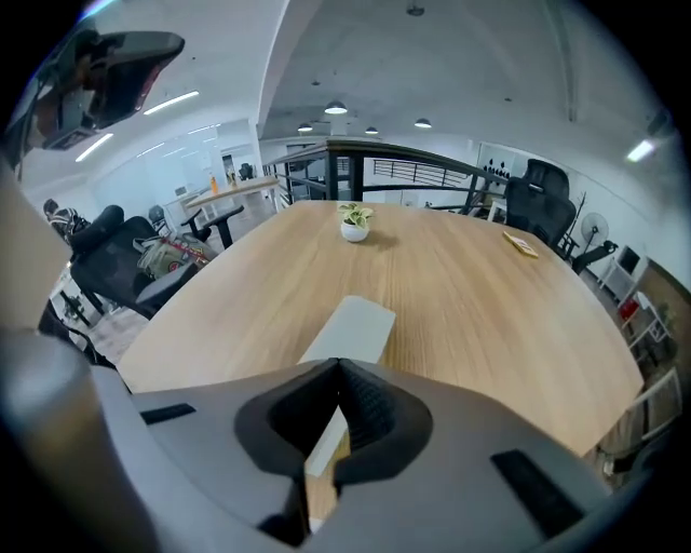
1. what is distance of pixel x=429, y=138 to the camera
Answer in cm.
359.5
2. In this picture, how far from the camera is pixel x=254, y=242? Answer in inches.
15.0
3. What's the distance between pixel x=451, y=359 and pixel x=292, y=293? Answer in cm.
23.1
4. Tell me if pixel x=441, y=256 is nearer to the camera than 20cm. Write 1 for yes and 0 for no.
0
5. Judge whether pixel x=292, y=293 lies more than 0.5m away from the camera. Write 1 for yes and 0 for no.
0
